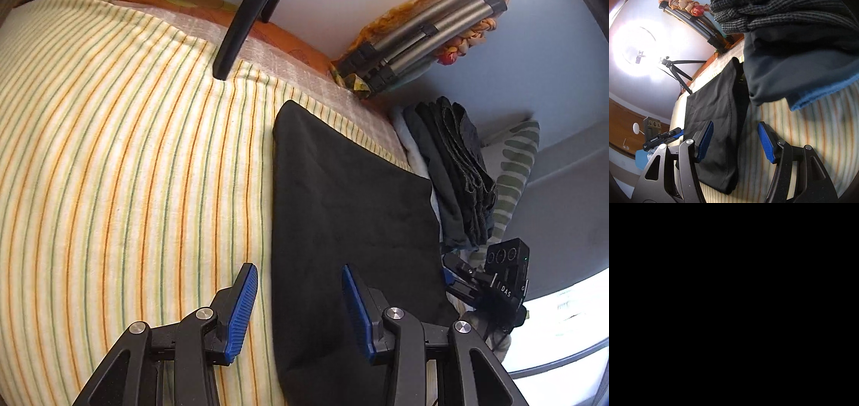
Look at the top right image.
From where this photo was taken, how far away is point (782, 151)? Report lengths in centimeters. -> Roughly 6.2 centimetres.
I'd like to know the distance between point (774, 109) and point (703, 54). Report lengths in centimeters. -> About 39.4 centimetres apart.
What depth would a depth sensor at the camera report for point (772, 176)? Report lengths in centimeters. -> Estimated at 7.5 centimetres.
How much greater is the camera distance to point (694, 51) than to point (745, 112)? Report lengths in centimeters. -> Estimated 22.4 centimetres.
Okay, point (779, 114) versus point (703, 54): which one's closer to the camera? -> Point (779, 114) sits closer.
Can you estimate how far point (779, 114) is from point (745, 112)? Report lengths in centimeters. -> Just about 5.0 centimetres.
